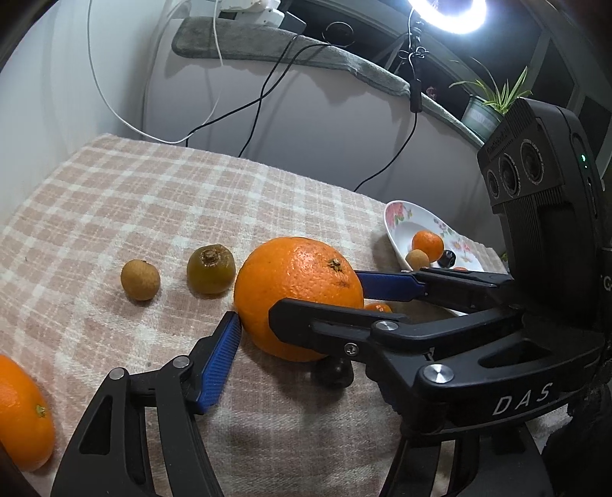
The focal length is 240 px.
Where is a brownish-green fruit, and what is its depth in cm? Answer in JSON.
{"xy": [211, 268], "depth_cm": 13.2}
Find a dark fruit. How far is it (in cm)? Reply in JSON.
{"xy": [332, 373], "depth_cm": 11.8}
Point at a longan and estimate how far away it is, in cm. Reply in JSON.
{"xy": [140, 278], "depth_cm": 11.1}
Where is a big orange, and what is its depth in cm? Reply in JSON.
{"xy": [298, 290], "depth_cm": 10.5}
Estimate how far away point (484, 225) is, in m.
0.58
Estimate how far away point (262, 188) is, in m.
0.24
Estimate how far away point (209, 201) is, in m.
0.20
